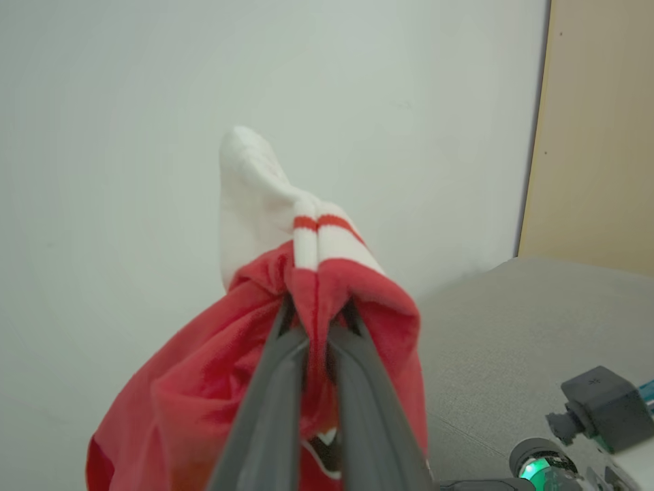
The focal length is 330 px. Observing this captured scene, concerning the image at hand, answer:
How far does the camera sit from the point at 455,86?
99.5 cm

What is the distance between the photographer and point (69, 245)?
16.50 inches

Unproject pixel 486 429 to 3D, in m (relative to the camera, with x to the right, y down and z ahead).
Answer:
(0.236, 0.274, 0.488)

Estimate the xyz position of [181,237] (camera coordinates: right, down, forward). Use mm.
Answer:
(-235, -13, 522)

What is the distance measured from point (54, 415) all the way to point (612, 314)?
111.5 cm

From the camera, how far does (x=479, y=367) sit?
598 millimetres

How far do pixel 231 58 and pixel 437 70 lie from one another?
61.7cm

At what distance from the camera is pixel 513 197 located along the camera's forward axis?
1419 mm

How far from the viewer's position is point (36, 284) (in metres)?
0.397

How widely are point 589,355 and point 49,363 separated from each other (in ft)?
2.941

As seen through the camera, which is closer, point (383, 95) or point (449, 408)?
point (449, 408)

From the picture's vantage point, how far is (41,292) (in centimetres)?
40.2

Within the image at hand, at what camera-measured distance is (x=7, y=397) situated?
38.7 cm

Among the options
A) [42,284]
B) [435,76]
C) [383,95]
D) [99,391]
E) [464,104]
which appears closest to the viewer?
[42,284]

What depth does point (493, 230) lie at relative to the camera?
4.434ft

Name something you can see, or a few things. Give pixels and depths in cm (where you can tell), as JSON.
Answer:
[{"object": "seat", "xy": [527, 327], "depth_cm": 72.2}, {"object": "pale wooden panel", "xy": [623, 137]}]

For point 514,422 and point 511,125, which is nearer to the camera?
point 514,422

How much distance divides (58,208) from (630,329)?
108.3 cm
